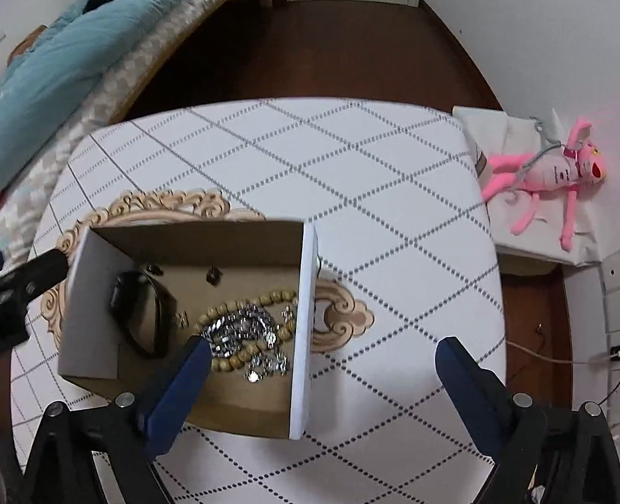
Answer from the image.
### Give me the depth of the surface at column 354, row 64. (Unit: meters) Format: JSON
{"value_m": 1.037}

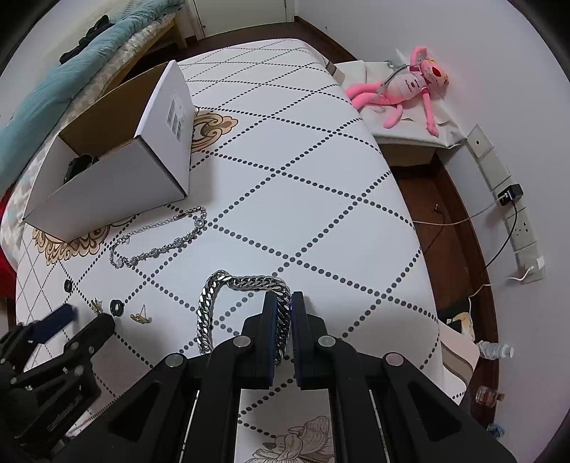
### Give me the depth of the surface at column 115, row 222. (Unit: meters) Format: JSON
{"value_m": 0.156}

